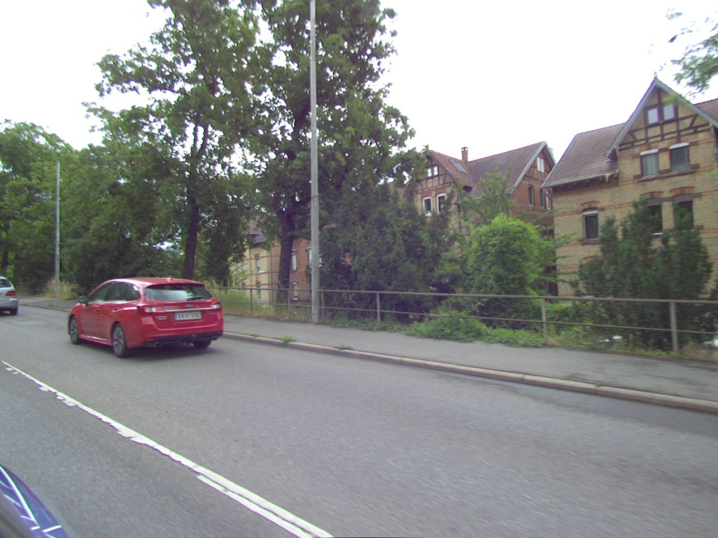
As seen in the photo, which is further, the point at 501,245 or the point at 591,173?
the point at 591,173

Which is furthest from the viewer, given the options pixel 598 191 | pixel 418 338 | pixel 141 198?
pixel 598 191

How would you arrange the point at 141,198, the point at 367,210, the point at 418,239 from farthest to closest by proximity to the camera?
the point at 141,198 → the point at 367,210 → the point at 418,239

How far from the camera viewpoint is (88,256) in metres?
23.3

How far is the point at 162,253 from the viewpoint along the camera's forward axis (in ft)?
80.5

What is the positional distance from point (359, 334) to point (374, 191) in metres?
5.24

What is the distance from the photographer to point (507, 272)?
12161 mm

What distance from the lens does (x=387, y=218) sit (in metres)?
13.0

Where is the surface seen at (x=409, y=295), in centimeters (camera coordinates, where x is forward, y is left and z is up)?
(1011, -116, -58)

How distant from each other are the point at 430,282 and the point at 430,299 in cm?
63

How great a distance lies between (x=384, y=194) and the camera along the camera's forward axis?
45.8 feet

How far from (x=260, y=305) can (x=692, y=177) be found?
2328 cm

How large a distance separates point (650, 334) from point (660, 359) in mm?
1787

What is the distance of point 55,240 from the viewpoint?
31.2m

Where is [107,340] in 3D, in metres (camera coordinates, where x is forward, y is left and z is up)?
(8.65, 4.78, -1.31)

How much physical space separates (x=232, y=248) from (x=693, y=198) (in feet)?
77.3

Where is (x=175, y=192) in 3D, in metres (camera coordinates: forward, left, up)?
(18.37, 7.43, 3.01)

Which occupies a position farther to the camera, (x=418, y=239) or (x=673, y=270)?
(x=418, y=239)

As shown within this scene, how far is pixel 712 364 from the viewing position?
6335 millimetres

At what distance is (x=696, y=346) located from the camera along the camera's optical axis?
680 cm

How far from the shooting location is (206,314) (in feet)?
25.7

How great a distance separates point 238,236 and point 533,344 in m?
15.2
